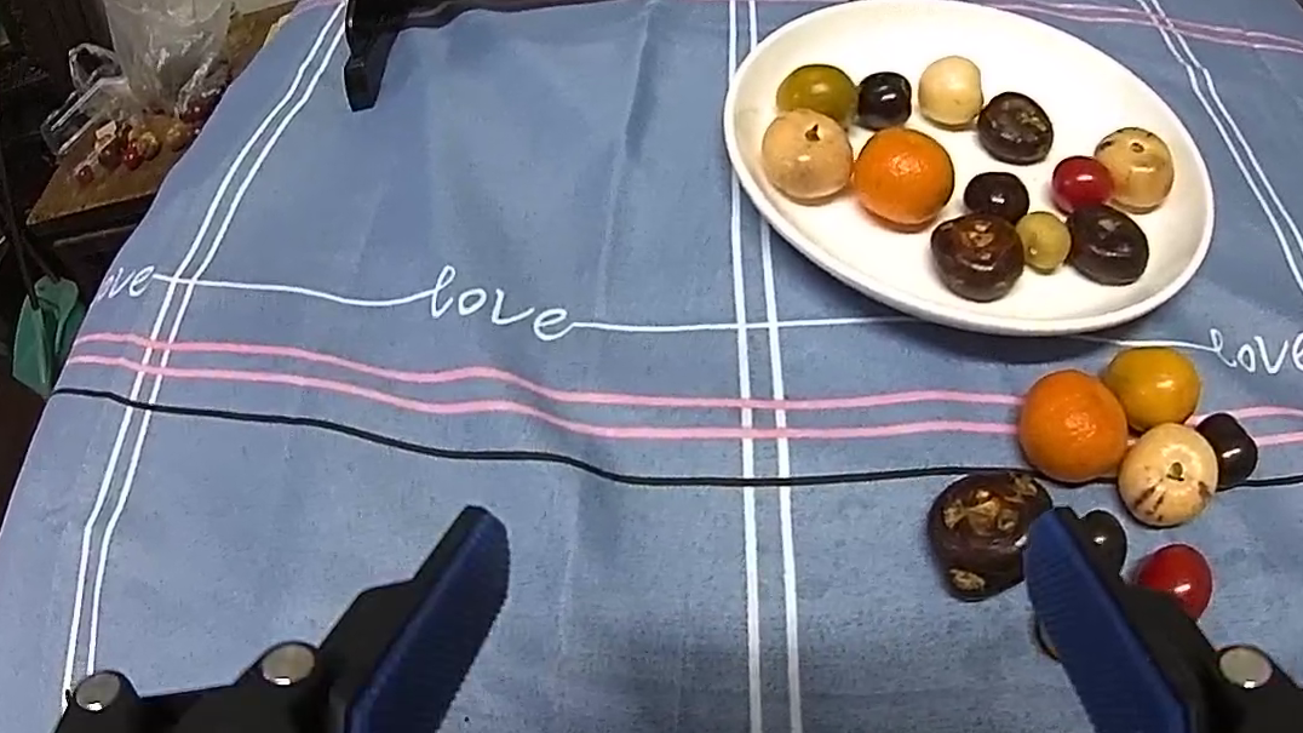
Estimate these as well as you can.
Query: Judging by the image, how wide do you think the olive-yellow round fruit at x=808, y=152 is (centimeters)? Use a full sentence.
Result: The width of the olive-yellow round fruit at x=808, y=152 is 4.3 centimeters.
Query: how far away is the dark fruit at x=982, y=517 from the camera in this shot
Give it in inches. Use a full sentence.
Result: Looking through the camera, the dark fruit at x=982, y=517 is about 9.6 inches away.
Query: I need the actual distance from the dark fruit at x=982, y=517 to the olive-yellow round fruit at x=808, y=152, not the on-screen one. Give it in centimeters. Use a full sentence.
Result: As the crow flies, the dark fruit at x=982, y=517 to the olive-yellow round fruit at x=808, y=152 is 18.0 centimeters.
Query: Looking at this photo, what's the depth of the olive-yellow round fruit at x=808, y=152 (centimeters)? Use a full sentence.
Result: In this image, the depth of the olive-yellow round fruit at x=808, y=152 is roughly 33.6 centimeters.
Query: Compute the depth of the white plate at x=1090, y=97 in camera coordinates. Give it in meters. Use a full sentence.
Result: The white plate at x=1090, y=97 is at a depth of 0.403 meters.
